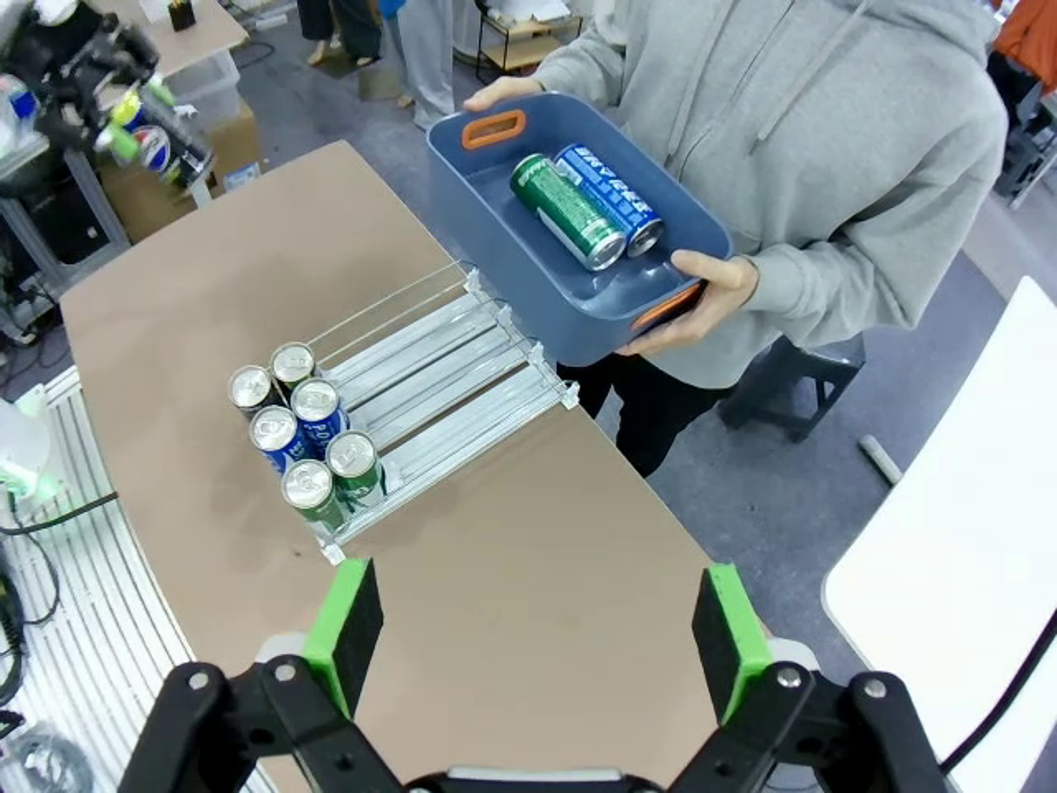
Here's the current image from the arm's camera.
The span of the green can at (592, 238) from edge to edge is 49 mm.
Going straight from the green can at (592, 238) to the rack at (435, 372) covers 318 mm.
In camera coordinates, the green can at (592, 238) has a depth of 555 mm.
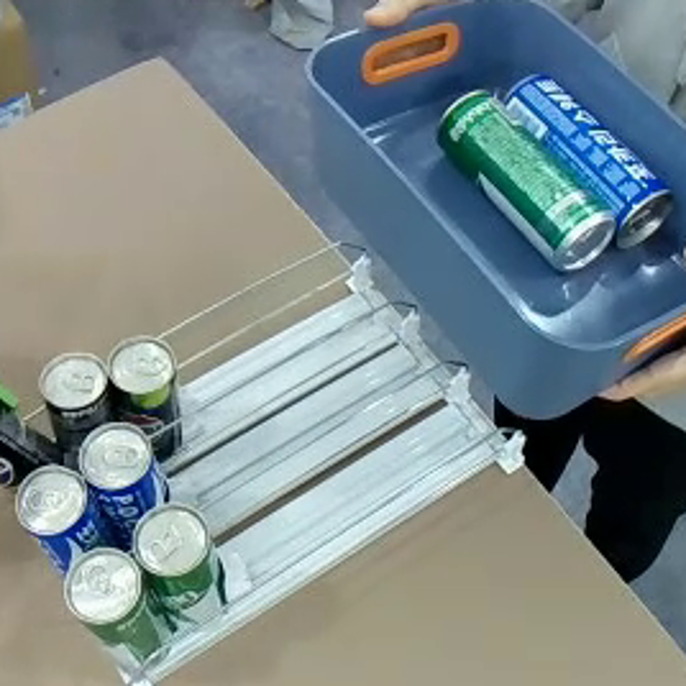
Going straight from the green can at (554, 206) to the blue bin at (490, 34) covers 171 mm.
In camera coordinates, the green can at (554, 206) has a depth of 555 mm.
